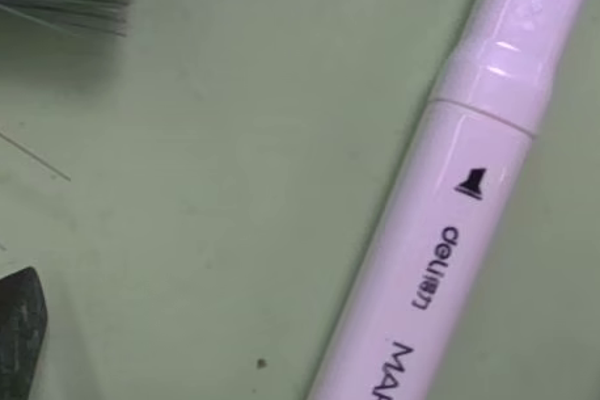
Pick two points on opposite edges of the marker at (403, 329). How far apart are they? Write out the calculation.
Real size ≈ 1.6 cm
Opposite edges: (343, 305), (446, 347)
Apparent size = sqrt((446 - 343)^2 + (347 - 305)^2) = 111 px
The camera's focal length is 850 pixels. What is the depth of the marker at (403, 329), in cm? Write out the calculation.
Distance = focal length * real size / apparent size = 850 * 1.6 / 111 = 12.3 cm
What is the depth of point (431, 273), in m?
0.117
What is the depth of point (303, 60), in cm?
12.8
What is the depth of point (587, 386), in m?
0.137
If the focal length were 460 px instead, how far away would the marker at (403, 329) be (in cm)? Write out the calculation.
Distance = focal length * real size / apparent size = 460 * 1.6 / 111 = 6.6 cm
